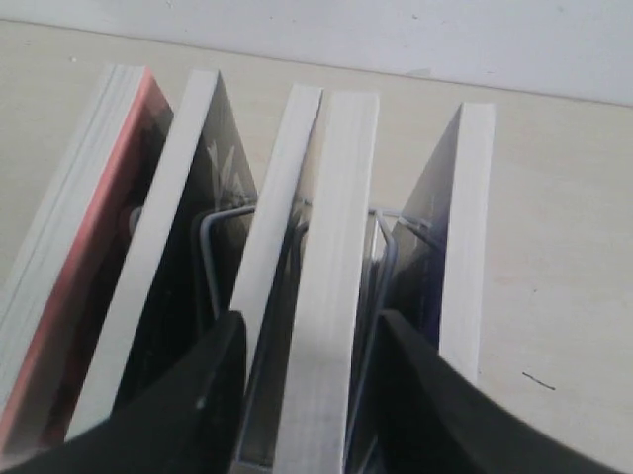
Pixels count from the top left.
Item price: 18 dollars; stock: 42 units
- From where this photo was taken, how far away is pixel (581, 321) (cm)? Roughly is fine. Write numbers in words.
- Thirty-four centimetres.
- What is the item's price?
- 18 dollars
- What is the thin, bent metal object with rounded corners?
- It is a wire rack.
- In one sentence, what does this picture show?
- A dark two-fingered gripper is positioned over several upright, pale-edged, book-like objects, some of them in a wire rack.
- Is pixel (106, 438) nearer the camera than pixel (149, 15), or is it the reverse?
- Pixel (106, 438).
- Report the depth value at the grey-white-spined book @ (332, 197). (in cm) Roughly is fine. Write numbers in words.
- Sixteen centimetres.
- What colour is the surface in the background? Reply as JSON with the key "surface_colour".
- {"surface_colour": "beige"}
